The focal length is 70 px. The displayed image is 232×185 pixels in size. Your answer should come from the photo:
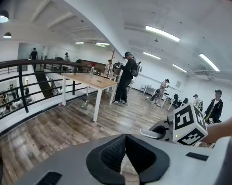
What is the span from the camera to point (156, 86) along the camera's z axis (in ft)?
17.184

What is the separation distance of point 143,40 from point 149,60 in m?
2.014

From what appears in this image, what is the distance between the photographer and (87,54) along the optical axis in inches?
239.48

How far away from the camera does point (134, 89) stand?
566.3cm

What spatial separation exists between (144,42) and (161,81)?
3311 mm

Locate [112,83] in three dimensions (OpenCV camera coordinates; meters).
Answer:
(-0.080, -0.212, 1.612)

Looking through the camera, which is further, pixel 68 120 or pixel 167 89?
pixel 167 89

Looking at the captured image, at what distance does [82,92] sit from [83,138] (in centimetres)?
168.3

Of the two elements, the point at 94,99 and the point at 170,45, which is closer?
the point at 94,99

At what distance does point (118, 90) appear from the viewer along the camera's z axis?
2299 mm

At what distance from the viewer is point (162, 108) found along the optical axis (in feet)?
10.969

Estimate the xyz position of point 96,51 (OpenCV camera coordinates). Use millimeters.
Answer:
(-1795, -3745, 5849)

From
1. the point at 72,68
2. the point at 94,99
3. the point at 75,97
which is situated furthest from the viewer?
the point at 72,68

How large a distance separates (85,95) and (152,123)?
237.0 centimetres

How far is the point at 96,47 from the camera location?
5694mm

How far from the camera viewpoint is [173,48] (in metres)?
2.790

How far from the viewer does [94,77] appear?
63.75 inches
